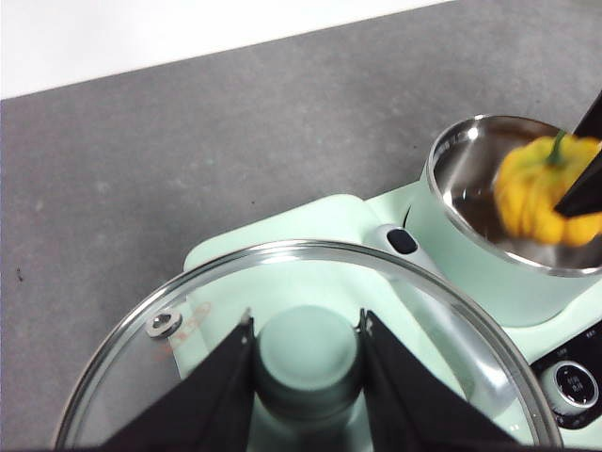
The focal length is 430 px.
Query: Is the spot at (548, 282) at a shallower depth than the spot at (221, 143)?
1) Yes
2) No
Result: 1)
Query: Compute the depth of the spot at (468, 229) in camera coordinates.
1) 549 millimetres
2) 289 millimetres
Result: 2)
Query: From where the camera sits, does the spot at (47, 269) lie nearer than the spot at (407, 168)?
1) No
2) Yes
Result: 2)
